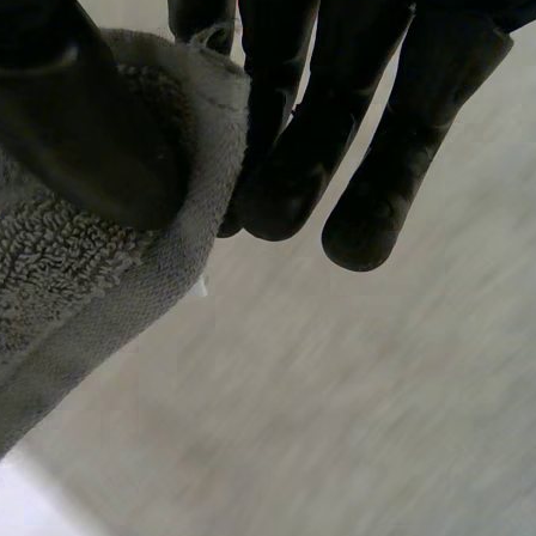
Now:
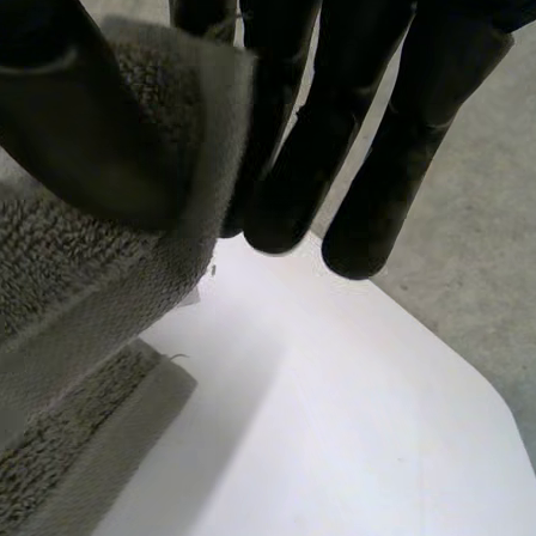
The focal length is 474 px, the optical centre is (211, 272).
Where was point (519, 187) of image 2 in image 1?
[270, 514]
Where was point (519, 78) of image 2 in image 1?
[263, 426]
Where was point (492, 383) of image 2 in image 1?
out of view
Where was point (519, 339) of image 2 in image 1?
out of view
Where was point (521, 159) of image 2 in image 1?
[269, 491]
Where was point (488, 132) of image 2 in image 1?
[244, 465]
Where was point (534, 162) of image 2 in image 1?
[279, 494]
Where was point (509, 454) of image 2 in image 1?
out of view
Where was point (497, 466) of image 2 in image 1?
out of view
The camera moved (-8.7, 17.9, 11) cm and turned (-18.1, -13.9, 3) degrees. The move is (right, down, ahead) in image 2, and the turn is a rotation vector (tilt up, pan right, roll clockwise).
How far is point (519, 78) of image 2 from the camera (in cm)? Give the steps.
Same point in image 1: (263, 426)
Lens distortion: small
Corrected for the turn = (263, 426) rotated by (18.1, 13.9, -3) degrees = (384, 269)
Parallax in y = 269 - 78 = 191 px
Pixels from centre = 269 - 272 = -3 px
Depth = (focal length * move down - pixels from centre * move ahead) / parallax = (474 * 17.9 - (-3) * 11) / 191 = (8484.6 - (-33)) / 191 = 8517.6 / 191 = 44.6 cm
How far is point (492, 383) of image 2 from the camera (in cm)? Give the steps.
Same point in image 1: out of view, so can't triangulate
Depth: about 51.9 cm
